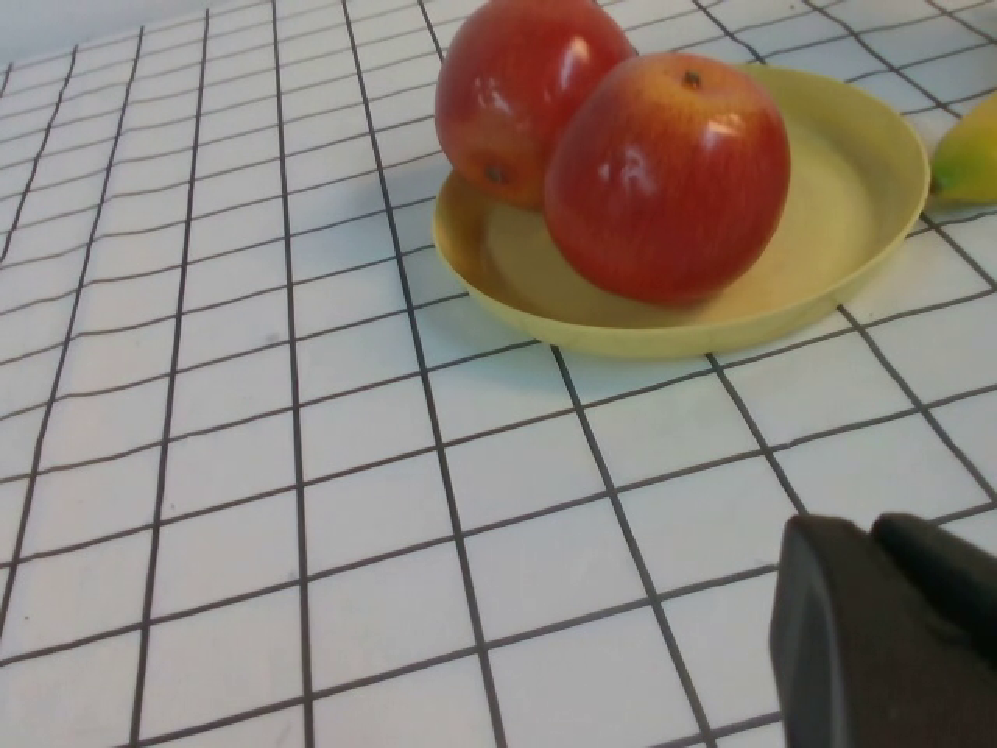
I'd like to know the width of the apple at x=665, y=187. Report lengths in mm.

75

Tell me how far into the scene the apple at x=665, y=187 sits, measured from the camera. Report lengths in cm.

28.8

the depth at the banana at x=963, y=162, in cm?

34.2

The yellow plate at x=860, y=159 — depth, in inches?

14.5

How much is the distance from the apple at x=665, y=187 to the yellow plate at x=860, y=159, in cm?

12.2

